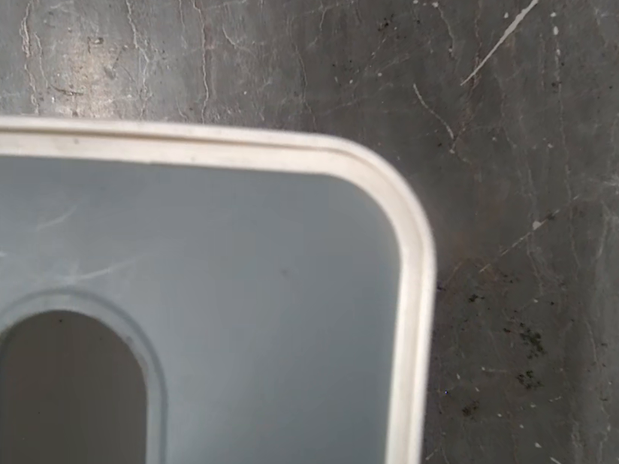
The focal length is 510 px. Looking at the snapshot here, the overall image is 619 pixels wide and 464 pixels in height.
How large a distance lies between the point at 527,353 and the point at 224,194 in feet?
0.763

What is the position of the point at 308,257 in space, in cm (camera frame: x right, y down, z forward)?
(-0.1, 0.4, 8.0)

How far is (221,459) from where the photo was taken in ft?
0.268

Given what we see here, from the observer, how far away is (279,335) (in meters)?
0.081

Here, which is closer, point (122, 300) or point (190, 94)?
point (122, 300)

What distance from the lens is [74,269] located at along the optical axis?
8.1cm

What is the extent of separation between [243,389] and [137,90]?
0.703 ft

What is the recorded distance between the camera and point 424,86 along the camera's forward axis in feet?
0.849

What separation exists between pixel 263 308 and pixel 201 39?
0.209 m

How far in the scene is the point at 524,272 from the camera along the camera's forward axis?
0.264 metres

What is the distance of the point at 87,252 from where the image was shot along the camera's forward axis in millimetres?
81

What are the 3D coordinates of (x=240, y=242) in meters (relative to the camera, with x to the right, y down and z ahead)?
(-0.011, 0.002, 0.080)

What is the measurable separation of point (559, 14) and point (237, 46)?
15.9 centimetres

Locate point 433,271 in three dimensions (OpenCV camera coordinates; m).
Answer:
(0.019, 0.006, 0.080)

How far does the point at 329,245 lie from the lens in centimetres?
8.0

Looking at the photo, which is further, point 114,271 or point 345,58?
point 345,58

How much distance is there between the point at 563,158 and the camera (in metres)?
0.261

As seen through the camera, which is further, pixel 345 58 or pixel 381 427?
pixel 345 58

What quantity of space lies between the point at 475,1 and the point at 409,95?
52 millimetres

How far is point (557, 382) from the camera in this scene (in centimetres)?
26.6

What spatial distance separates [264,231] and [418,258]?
0.024 m
